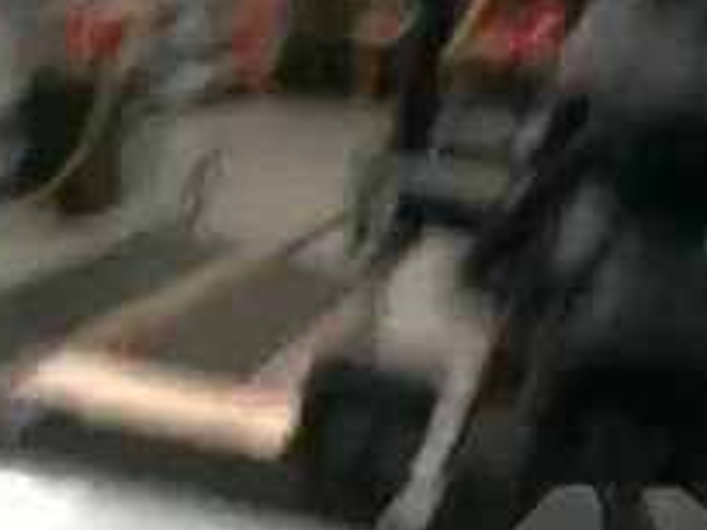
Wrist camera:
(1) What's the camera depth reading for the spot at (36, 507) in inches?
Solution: around 28.2 in
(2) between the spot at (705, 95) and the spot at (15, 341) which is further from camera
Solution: the spot at (15, 341)
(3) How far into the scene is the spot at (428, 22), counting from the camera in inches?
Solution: around 43.3 in
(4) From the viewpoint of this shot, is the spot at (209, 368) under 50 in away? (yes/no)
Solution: no
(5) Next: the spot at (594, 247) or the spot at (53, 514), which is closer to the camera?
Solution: the spot at (594, 247)
